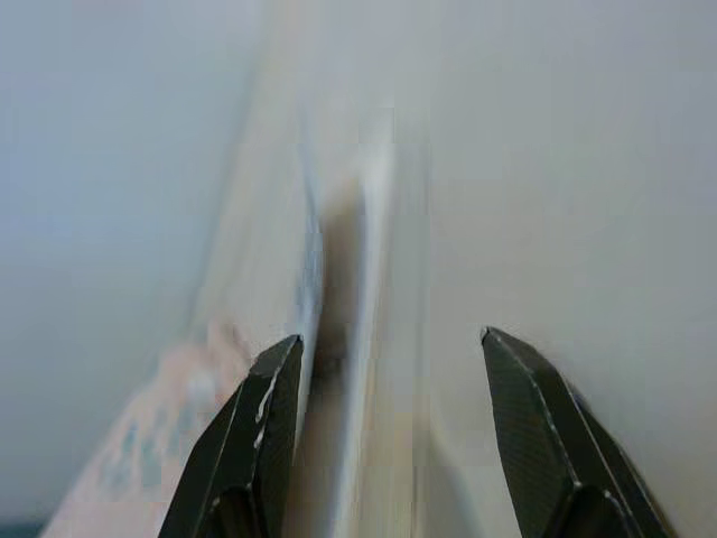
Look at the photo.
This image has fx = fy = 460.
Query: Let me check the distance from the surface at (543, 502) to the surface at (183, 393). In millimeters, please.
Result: 320 mm
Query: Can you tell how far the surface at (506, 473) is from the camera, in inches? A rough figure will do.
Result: 3 in
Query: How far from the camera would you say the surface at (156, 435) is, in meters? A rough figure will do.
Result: 0.29 m
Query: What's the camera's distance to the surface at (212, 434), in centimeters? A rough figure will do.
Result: 8 cm
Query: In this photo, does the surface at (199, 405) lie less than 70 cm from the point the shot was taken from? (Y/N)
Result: Y
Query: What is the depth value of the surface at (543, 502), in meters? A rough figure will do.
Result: 0.07 m
